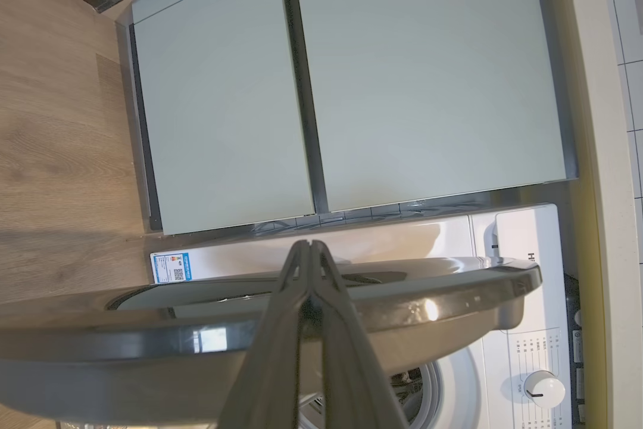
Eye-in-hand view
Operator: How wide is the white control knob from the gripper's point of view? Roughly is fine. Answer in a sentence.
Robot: A gripper closing on the white control knob needs an opening of about 5 cm.
